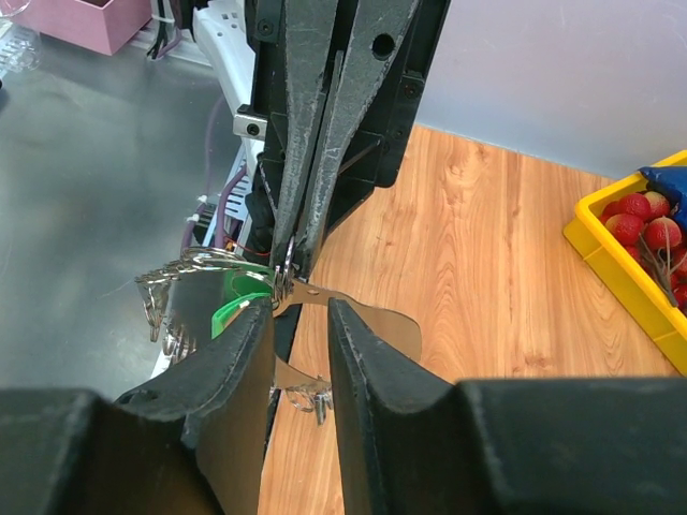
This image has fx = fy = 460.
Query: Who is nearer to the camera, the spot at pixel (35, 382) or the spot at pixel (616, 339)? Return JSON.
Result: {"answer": "spot at pixel (35, 382)"}
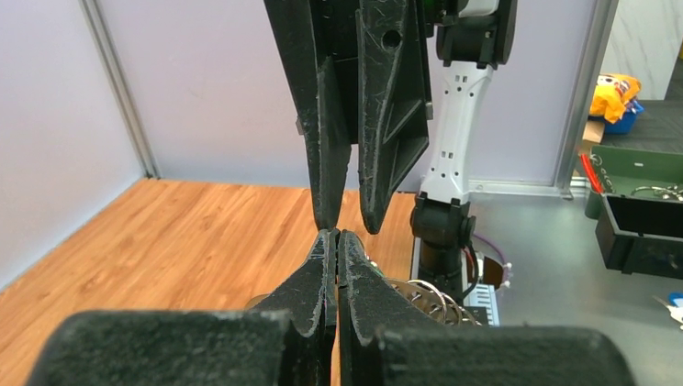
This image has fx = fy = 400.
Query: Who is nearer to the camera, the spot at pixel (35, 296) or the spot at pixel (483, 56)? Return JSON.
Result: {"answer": "spot at pixel (483, 56)"}
